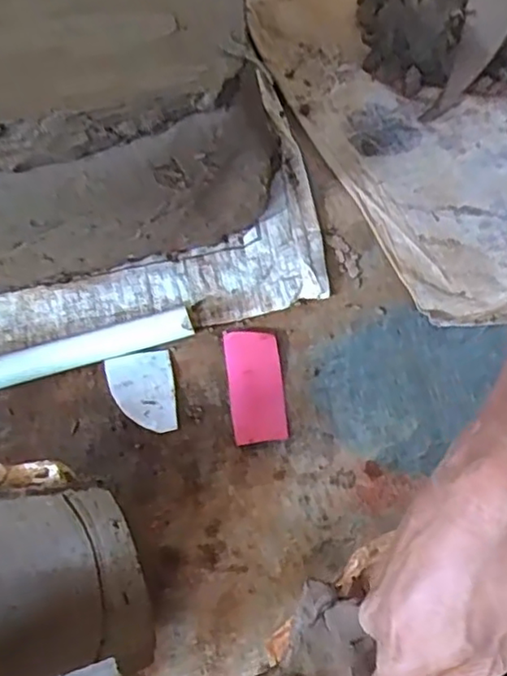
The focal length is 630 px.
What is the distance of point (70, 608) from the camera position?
40.1cm

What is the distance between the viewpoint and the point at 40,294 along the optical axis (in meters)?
0.603

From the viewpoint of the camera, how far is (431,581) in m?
0.280

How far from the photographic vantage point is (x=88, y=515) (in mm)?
405

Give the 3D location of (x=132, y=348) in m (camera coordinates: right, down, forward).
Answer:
(-0.101, 0.014, 0.558)

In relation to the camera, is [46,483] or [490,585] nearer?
[490,585]

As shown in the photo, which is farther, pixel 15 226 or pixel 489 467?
pixel 15 226

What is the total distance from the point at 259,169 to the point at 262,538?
304 mm

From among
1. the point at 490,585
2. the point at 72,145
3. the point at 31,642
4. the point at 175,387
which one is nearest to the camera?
the point at 490,585

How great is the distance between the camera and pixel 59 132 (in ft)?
1.563

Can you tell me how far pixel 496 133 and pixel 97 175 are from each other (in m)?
0.399

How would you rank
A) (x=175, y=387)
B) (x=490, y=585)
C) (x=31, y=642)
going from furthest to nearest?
(x=175, y=387) → (x=31, y=642) → (x=490, y=585)

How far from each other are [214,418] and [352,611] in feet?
0.718

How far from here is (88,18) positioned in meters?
0.508

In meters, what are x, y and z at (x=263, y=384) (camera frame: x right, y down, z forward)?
(0.010, 0.042, 0.527)

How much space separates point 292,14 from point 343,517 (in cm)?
59.7

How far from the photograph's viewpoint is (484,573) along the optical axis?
0.269m

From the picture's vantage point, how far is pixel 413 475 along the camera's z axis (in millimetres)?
473

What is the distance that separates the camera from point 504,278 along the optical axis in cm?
56.0

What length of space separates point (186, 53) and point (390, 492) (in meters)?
0.346

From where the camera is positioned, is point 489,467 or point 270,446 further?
point 270,446

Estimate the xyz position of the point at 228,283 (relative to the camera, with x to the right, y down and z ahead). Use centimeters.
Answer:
(-2.0, -4.4, 59.5)

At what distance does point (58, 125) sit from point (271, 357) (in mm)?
225
